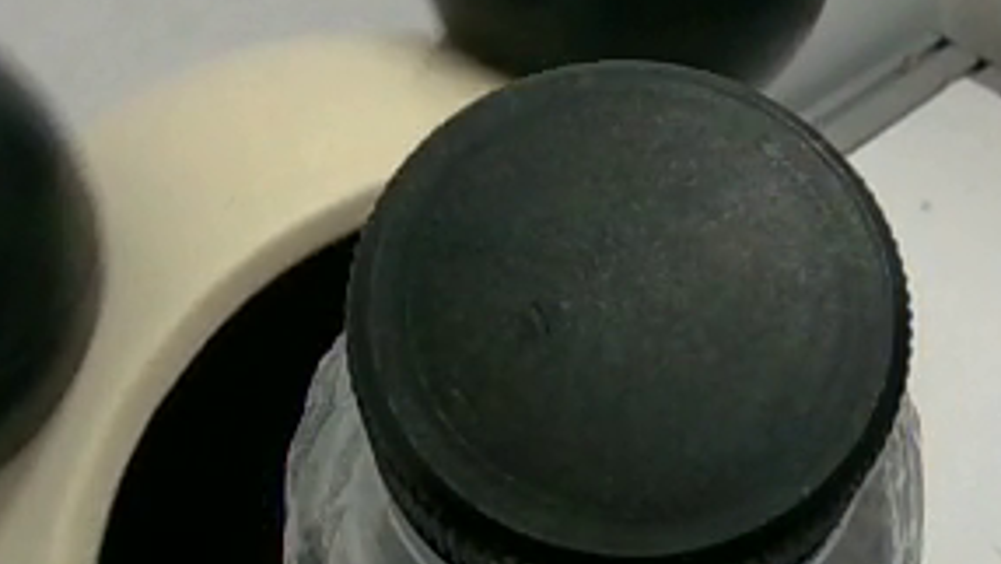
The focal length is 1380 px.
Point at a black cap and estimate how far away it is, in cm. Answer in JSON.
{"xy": [628, 334], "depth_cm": 8.5}
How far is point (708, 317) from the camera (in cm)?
8.5
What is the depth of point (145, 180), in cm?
20.6
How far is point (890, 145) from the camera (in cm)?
76.8
